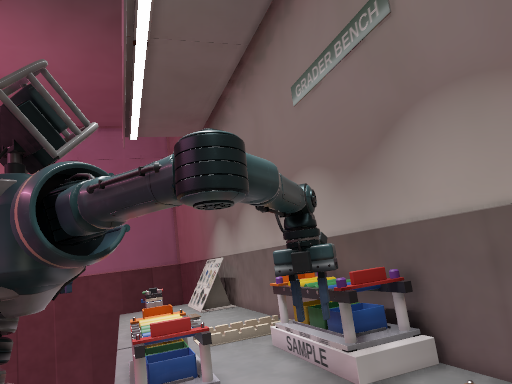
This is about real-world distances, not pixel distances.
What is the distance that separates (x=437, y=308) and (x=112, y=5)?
233.6 cm

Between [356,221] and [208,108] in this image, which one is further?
[208,108]

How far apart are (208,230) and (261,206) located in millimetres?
2127

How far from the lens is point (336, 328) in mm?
805

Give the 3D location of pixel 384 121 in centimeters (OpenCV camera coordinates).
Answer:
(29.0, -15.9, 86.1)

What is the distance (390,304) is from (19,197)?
769 mm

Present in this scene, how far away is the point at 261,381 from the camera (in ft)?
2.497

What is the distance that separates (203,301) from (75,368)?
2284 mm

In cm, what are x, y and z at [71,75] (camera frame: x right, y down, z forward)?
(-142.8, -90.2, 295.3)

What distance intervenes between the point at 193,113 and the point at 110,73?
1110 mm

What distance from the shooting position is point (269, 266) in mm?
1569

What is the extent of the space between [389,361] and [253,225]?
1.096 m

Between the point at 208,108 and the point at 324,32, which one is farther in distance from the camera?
the point at 208,108

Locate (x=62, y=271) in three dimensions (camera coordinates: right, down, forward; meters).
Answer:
(-0.355, 0.146, 0.699)

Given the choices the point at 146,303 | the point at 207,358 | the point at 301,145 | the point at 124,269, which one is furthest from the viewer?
the point at 124,269

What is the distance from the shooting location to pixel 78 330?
11.709 feet

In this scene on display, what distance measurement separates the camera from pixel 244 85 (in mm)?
1743

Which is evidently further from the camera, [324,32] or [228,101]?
[228,101]

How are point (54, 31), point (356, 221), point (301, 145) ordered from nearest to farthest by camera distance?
point (356, 221), point (301, 145), point (54, 31)

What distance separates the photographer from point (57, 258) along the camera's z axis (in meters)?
0.594

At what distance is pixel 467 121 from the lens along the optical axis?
2.164 ft

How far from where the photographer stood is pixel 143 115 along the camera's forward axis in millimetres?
2262

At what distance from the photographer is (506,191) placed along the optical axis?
601mm
